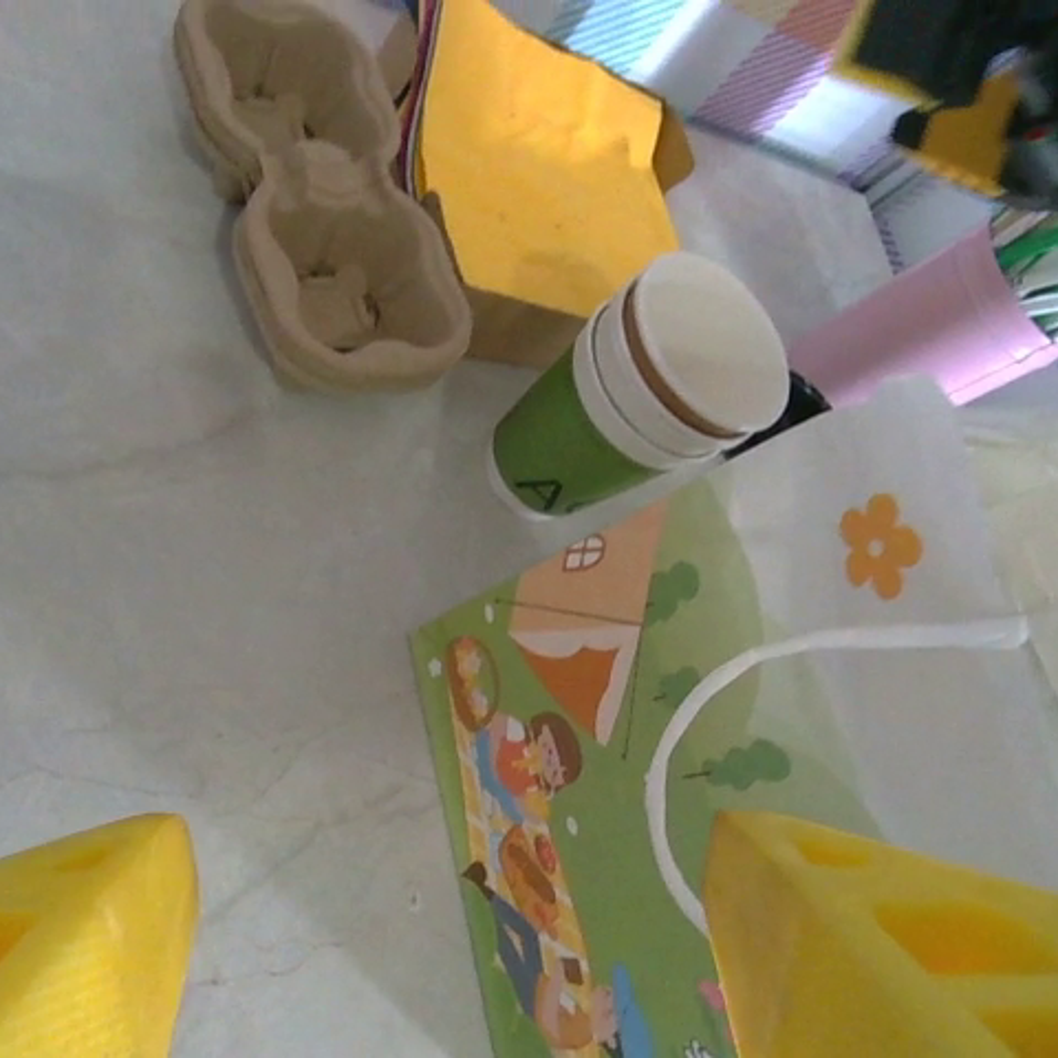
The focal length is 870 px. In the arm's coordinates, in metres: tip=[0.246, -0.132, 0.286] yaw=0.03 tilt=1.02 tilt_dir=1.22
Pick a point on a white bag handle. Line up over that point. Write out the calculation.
White bag handle: pixel (999, 633)
Spot straight below the gripper: (52, 925)
Gap right in the image ≈ 0.135 m
Gap up in the image ≈ 0.049 m
Image right, in the arm's axes = (cos(yaw), sin(yaw)) = (cos(0.03), sin(0.03)) = (1.000, 0.030)
Image up, in the arm's axes = (-sin(yaw), cos(yaw)) = (-0.030, 1.000)
Move = gap right × image right + gap up × image up = 0.135 × (1.000, 0.030) + 0.049 × (-0.030, 1.000) = (0.134, 0.053) m
Target = tip + move = (0.246, -0.132) + (0.134, 0.053) = (0.380, -0.079) m
Length of the move = √(0.134² + 0.053²) = 0.144 m
Lined up before the move (within 0.02 m)? 0.144 ≥ 0.02, so no
